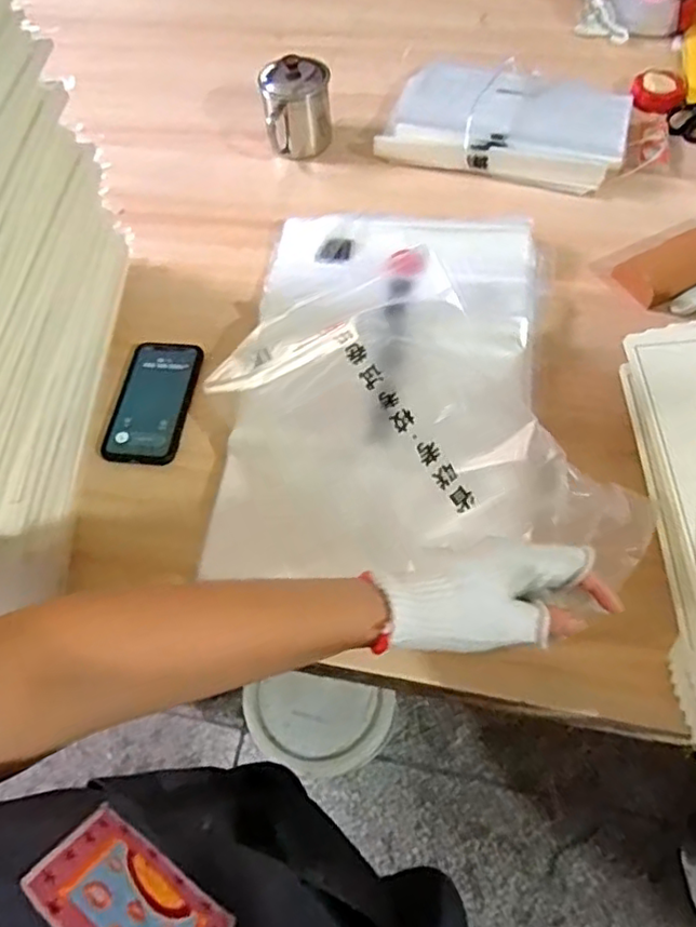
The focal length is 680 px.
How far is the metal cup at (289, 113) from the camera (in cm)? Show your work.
Opposite edges: (294, 54), (294, 160)
Physical span ≈ 14.0 cm
Span in pixels = 160 − 54 = 106 px
Distance = focal length × physical span / span in pixels = 680 × 14.0 / 106 = 89.8 cm
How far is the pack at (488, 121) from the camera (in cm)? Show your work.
Opposite edges: (395, 104), (626, 144)
Physical span ≈ 30.7 cm
Span in pixels = √((626 − 395)² + (144 − 104)²) = 234 px
Distance = focal length × physical span / span in pixels = 680 × 30.7 / 234 = 89.2 cm
